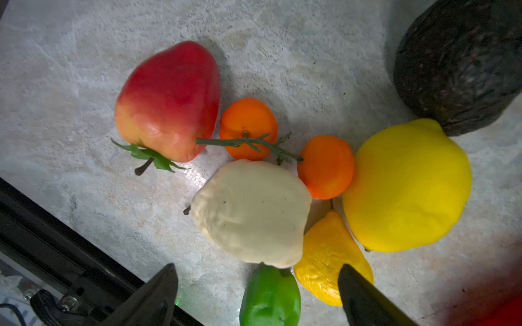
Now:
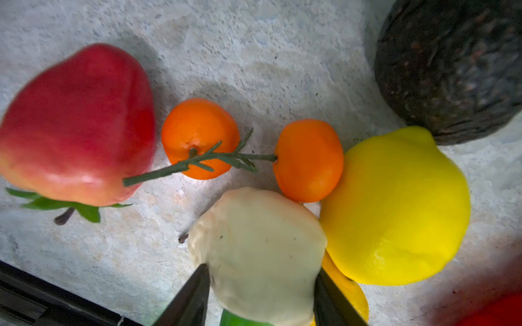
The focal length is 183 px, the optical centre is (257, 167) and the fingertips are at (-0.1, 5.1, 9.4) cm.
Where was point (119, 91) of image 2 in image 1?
[203, 74]
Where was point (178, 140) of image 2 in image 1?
[236, 123]
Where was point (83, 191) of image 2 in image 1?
[170, 142]
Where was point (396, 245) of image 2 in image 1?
[411, 201]
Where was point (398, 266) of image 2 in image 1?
[413, 220]
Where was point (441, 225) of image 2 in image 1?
[448, 189]
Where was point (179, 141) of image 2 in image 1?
[236, 124]
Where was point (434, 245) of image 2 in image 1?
[442, 207]
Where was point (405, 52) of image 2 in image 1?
[420, 57]
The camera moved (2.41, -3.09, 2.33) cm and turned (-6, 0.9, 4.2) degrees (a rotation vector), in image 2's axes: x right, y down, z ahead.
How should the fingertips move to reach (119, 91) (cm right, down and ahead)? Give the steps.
In image 1: (203, 74)
Lens distortion: small
Corrected for the turn = (203, 74) rotated by (6, -0.9, -4.2) degrees = (189, 53)
Parallax in x = 189 - 119 = 70 px
Pixels from centre = 189 - 257 = -68 px
Depth = (focal length * move right - pixels from centre * move ahead) / parallax = (183 * 2.41 - (-68) * 2.33) / 70 = (441.03 - (-158.44)) / 70 = 599.47 / 70 = 8.6 cm
Right of the camera: about -6.4 cm
Down from the camera: about -3.3 cm
Offset = (right, down, depth) - fingertips = (-6.4, -3.3, 8.6) - (-0.1, 5.1, 9.4) = (-6.3, -8.4, -0.8) cm
Between the fingers? no
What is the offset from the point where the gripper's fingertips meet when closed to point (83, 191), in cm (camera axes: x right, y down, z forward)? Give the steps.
In image 1: (170, 142)
Lens distortion: small
Corrected for the turn = (170, 142) rotated by (6, -0.9, -4.2) degrees = (162, 129)
Parallax in x = 162 - 83 = 79 px
Pixels from centre = 162 - 257 = -95 px
Depth = (focal length * move right - pixels from centre * move ahead) / parallax = (183 * 2.41 - (-95) * 2.33) / 79 = (441.03 - (-221.35)) / 79 = 662.38 / 79 = 8.4 cm
Right of the camera = (x - centre x) * depth / focal length = (83 - 257) * 8.4 / 183 = -8.0 cm
Down from the camera = (y - centre y) * depth / focal length = (191 - 167) * 8.4 / 183 = 1.1 cm
Offset = (right, down, depth) - fingertips = (-8.0, 1.1, 8.4) - (-0.1, 5.1, 9.4) = (-7.9, -4.0, -1.0) cm
Between the fingers? no
